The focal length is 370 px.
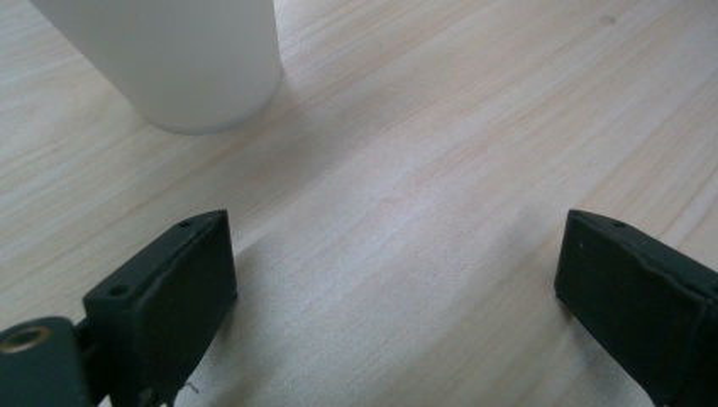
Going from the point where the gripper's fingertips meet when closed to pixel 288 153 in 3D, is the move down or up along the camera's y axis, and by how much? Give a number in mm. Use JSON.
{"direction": "up", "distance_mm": 24}

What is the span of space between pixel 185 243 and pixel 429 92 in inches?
4.06

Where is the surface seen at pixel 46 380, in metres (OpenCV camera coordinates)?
(-0.038, 0.022, 0.045)

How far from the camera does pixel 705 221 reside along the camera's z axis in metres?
0.108

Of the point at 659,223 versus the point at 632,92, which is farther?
the point at 632,92

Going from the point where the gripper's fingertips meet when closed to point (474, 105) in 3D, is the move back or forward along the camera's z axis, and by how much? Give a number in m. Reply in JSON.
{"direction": "forward", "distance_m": 0.022}

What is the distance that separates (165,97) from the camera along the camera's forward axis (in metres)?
0.113

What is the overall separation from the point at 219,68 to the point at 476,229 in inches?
3.60

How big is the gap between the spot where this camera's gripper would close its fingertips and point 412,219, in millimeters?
6

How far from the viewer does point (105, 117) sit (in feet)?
0.443

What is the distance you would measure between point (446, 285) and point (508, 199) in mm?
36

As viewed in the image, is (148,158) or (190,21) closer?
(190,21)

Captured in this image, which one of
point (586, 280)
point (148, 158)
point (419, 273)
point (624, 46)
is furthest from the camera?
point (624, 46)

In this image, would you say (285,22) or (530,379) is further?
(285,22)

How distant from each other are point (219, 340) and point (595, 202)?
0.386ft

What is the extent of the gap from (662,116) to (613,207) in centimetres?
4.7

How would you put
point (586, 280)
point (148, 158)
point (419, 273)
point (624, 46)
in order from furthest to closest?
point (624, 46), point (148, 158), point (419, 273), point (586, 280)

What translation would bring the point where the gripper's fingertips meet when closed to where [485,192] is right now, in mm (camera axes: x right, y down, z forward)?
(30, -10, 4)

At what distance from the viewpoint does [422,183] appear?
119 mm

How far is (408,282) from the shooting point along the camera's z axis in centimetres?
10.3

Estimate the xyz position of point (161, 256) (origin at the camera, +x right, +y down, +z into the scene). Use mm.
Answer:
(-35, 10, 66)

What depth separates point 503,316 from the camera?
9.9cm

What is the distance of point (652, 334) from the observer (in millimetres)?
64

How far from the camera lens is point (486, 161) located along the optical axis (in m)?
0.122

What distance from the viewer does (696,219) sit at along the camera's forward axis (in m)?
0.109

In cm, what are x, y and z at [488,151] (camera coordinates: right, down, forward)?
(4.5, -1.7, 12.4)

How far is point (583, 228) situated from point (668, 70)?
109mm
